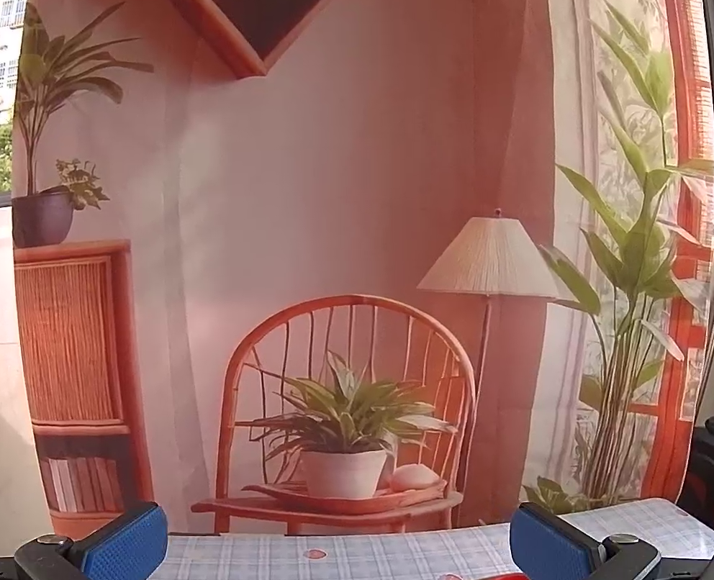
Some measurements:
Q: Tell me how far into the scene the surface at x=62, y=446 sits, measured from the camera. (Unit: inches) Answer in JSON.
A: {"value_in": 27.9}
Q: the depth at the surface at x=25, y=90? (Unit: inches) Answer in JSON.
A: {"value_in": 25.1}
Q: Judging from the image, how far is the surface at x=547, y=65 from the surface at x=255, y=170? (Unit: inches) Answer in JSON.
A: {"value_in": 18.2}
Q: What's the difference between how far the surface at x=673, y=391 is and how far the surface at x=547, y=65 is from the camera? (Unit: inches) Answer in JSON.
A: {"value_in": 4.7}
